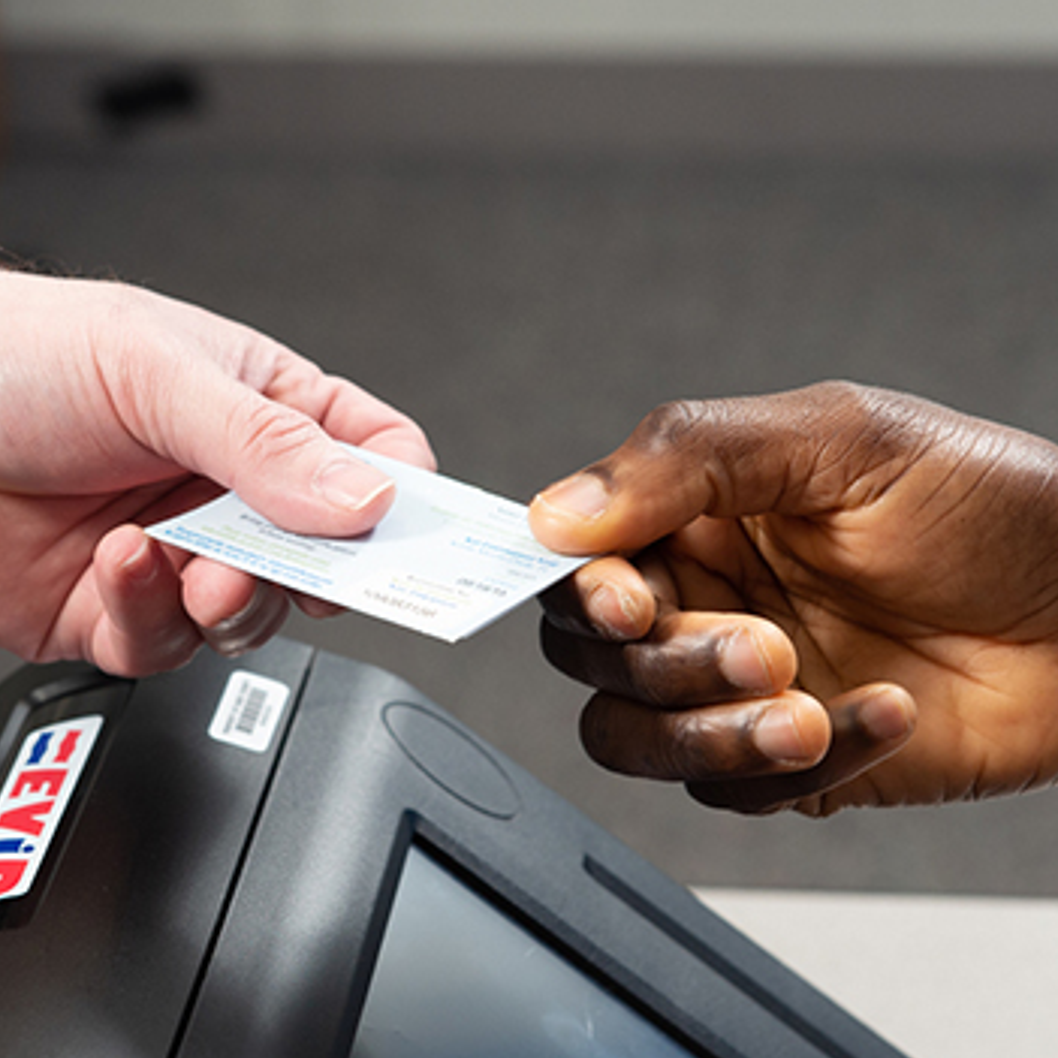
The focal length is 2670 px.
How far back from the lens is the white paper card? 50.2 cm
Quick one: depth of the evid sticker near [25, 815]? 46.9 cm
Work out how far the white paper card near [396, 562] is from the evid sticker near [25, 815]. 8.6 cm
